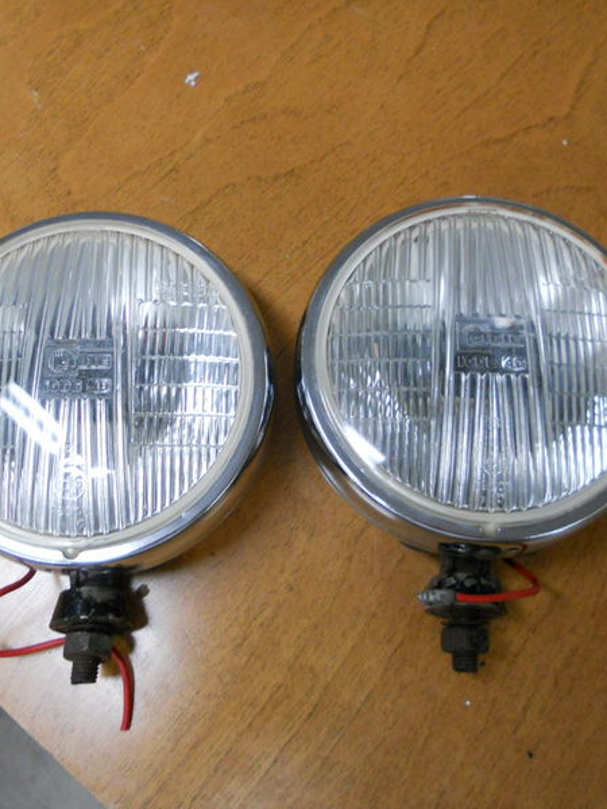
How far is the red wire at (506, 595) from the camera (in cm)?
35.6
